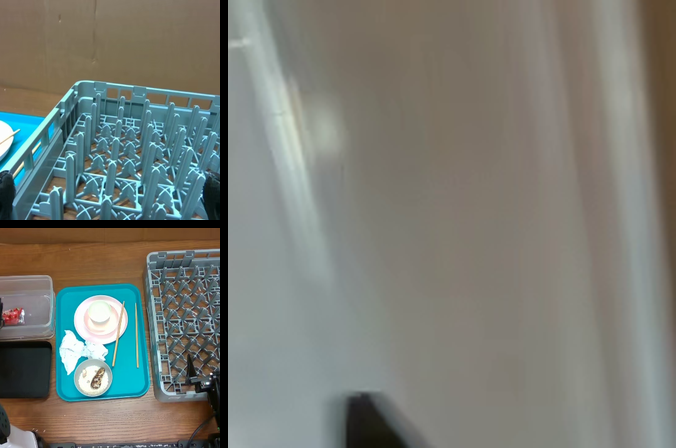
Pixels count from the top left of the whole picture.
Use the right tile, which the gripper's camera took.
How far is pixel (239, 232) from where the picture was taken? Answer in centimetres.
The depth is 23.1 cm.
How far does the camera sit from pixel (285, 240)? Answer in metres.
0.246 m or so.
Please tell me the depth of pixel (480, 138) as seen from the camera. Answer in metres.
It's roughly 0.327 m from the lens.
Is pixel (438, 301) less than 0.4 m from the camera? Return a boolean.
true
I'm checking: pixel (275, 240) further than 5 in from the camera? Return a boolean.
true
